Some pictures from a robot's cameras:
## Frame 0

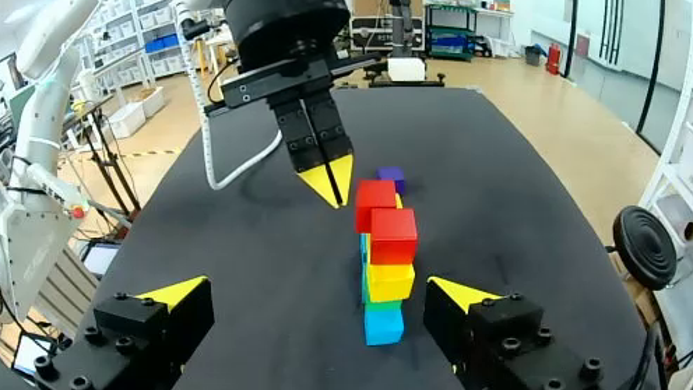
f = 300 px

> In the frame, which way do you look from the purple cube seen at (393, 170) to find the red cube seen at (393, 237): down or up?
down
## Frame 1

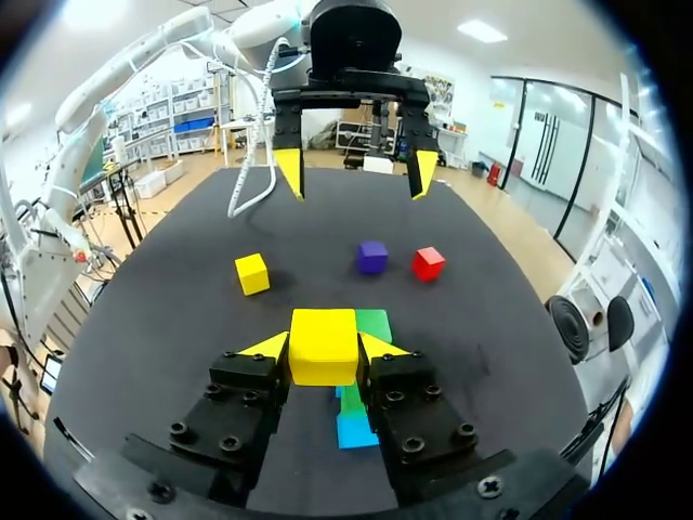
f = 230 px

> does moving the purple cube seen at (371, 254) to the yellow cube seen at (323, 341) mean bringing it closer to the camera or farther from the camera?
closer
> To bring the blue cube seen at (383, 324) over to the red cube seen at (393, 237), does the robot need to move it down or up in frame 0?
up
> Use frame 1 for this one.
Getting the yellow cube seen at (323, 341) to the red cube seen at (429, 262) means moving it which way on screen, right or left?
right
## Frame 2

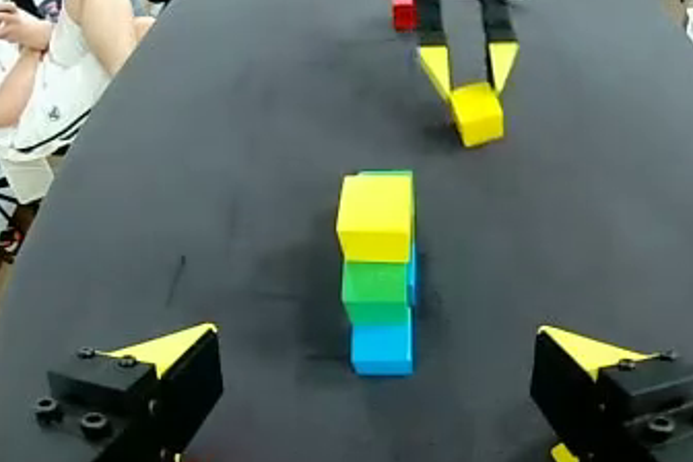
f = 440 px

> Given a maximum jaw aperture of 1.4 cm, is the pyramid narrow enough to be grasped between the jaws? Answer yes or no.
No.
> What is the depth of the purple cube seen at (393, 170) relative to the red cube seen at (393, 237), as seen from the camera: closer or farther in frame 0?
farther
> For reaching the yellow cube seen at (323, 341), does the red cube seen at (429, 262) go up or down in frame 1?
down
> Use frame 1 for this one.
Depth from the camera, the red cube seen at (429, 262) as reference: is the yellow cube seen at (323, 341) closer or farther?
closer
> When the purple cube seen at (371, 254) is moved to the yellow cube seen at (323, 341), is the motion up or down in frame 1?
down
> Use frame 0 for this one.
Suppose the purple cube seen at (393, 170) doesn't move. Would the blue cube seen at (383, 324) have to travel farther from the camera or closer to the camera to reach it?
farther
